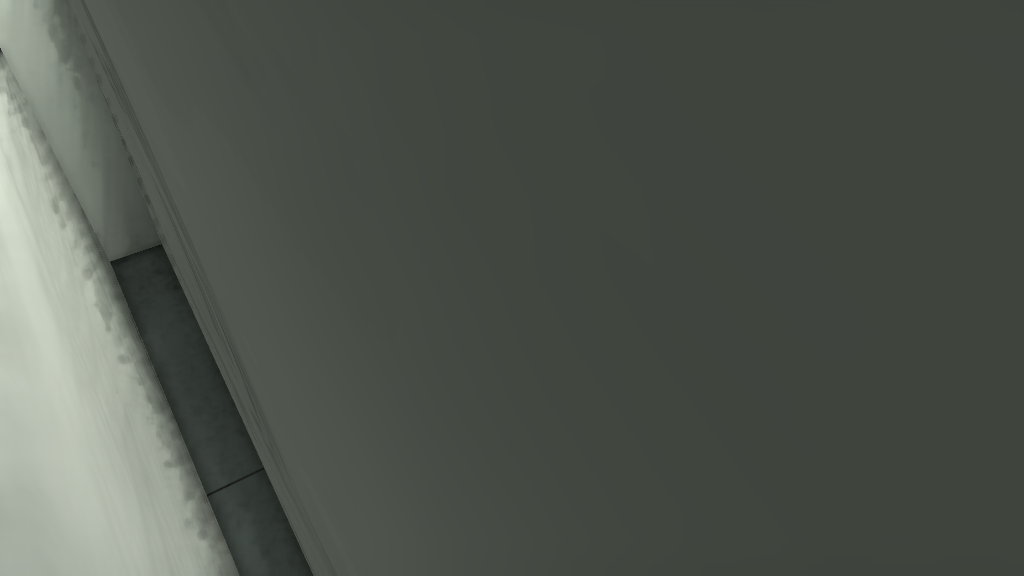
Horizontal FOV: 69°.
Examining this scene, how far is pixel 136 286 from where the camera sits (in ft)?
7.543

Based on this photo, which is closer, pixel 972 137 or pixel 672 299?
pixel 972 137

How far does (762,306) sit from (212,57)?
0.329 metres

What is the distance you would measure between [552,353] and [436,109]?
55 millimetres

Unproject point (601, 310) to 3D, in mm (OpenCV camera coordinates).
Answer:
(15, 4, 125)

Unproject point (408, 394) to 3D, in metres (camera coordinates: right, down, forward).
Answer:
(-0.037, 0.038, 0.267)

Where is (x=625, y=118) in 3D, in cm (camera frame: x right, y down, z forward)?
(1.5, -2.3, 10.0)

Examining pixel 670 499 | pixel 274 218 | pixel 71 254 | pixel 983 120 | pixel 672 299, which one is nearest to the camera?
pixel 983 120

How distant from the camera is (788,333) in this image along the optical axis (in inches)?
3.49

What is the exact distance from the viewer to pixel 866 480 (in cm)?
8.7

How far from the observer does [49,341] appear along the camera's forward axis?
0.654m

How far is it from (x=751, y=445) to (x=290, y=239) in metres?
0.290

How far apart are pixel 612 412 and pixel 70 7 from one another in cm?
179.0

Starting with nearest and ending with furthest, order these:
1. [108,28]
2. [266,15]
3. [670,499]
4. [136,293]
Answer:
1. [670,499]
2. [266,15]
3. [108,28]
4. [136,293]

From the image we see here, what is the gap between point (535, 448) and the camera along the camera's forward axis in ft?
0.580

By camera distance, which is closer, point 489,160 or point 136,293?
point 489,160

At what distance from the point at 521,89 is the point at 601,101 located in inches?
0.84

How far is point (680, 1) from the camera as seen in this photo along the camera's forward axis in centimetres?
8.4

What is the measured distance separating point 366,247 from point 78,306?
0.911 m

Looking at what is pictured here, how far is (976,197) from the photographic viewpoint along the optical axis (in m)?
0.063

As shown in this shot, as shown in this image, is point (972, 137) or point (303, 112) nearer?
point (972, 137)

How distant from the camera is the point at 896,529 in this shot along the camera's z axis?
3.37 inches

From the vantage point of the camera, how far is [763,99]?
7.9cm
